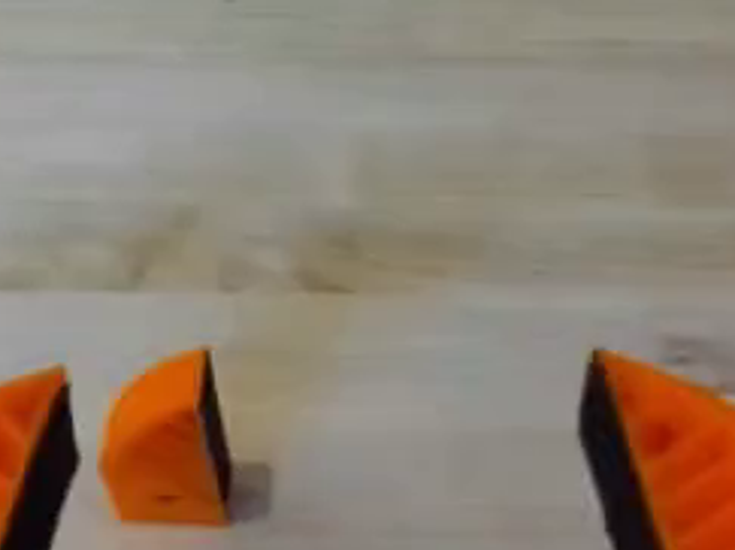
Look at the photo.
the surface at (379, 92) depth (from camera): 51.5cm
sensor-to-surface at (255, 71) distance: 52.2cm
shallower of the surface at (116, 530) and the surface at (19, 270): the surface at (116, 530)
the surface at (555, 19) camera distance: 54.5cm
